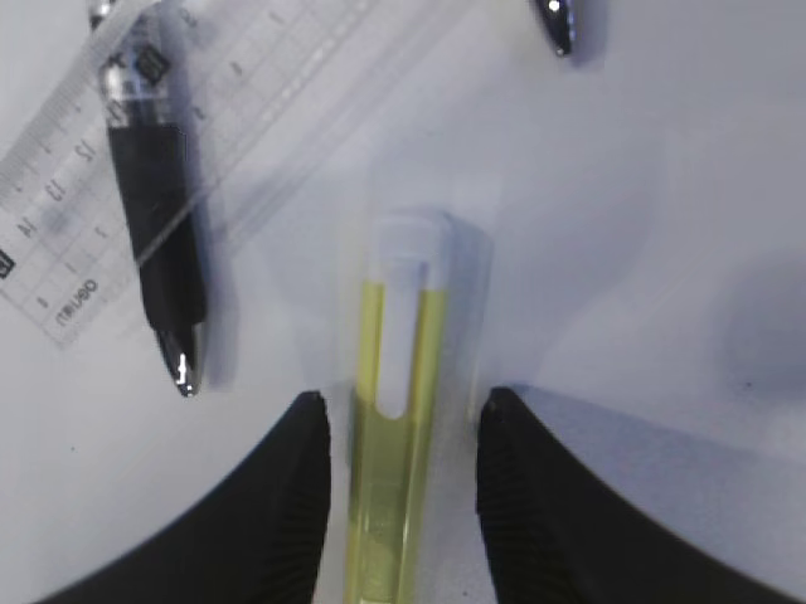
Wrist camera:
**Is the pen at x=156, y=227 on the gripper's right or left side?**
left

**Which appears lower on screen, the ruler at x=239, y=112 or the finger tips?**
the finger tips

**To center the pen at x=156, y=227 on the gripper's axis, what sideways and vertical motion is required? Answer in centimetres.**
4.4 to the left, 3.4 up

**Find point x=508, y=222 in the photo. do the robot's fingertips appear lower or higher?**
lower

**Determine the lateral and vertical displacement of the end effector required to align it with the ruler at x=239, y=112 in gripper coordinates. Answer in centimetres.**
2.7 to the left, 5.5 up

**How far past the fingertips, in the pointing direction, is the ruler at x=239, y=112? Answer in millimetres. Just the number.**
12

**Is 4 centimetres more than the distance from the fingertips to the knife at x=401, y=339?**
yes

